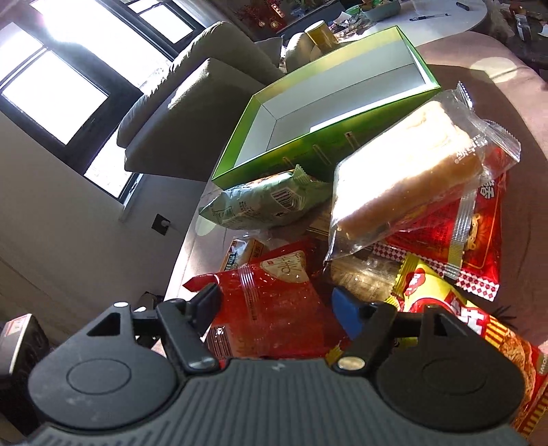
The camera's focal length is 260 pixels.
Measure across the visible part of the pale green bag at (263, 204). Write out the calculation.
Physical size: about 12.9 cm
Endpoints: (212, 222), (328, 182)
Apparent size = sqrt((328 - 212)^2 + (222 - 182)^2) = 123 px
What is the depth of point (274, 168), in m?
0.271
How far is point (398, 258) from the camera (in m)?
0.157
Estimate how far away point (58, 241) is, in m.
0.790
